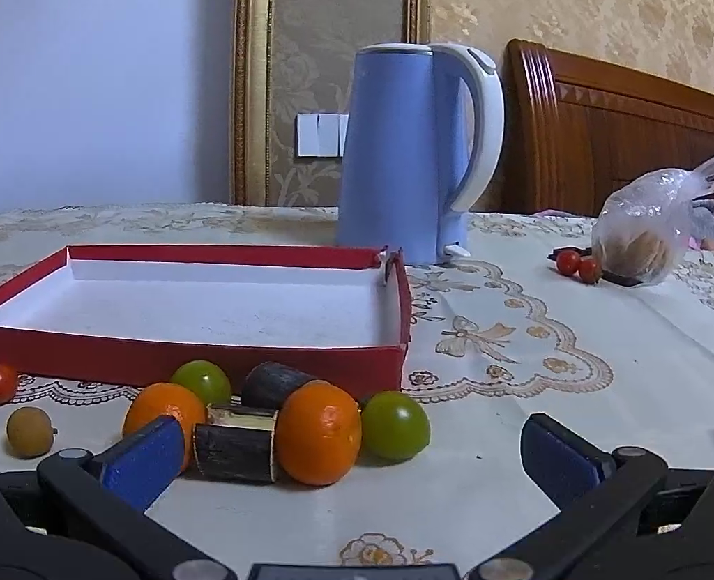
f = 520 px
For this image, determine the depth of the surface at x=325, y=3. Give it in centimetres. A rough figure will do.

96 centimetres.

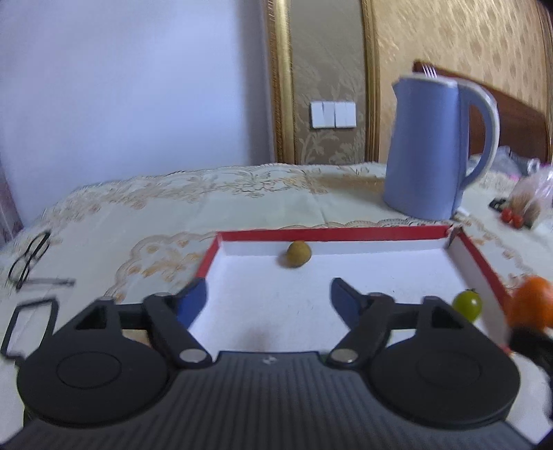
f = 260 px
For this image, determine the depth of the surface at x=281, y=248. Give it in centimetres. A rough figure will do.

31 centimetres.

